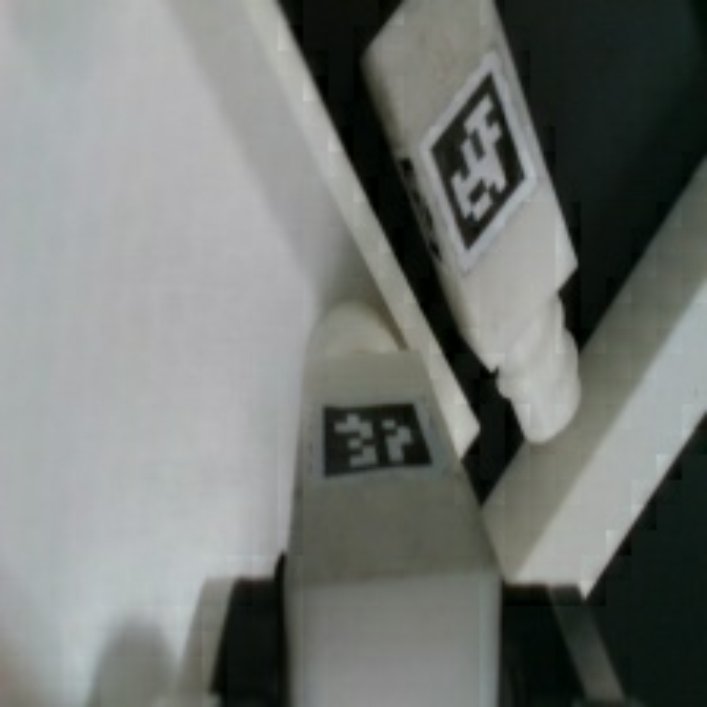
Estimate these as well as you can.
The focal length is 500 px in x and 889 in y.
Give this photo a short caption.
White parts with square markers
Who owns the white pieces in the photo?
The photo can't show who owns them.
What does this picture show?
It shows a close-up of white parts, including two leg-like pieces with black-and-white square markers on them, next to a large white surface and a dark background.
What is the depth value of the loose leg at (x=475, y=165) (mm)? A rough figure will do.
138
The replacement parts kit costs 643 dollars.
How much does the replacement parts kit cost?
643 dollars
